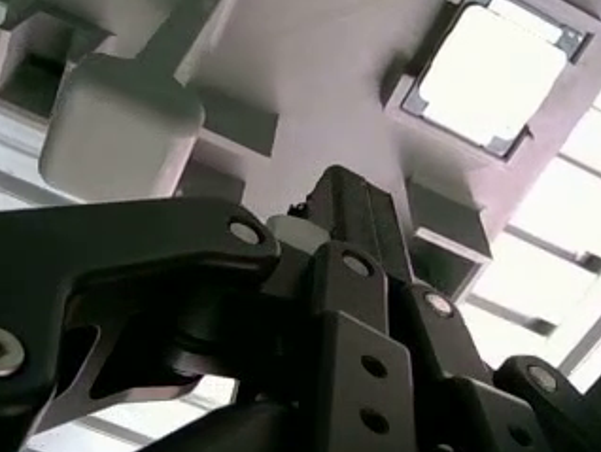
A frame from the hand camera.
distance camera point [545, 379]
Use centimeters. about 12.2 cm
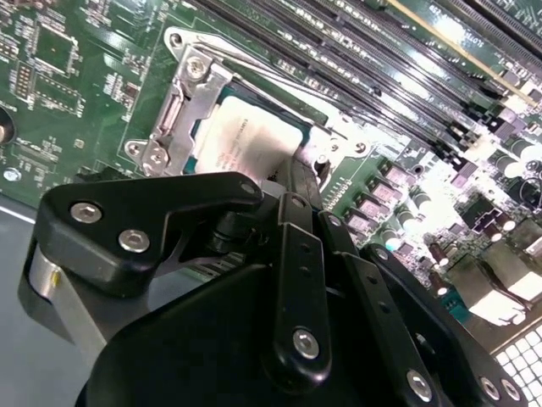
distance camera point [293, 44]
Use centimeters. about 13.7 cm
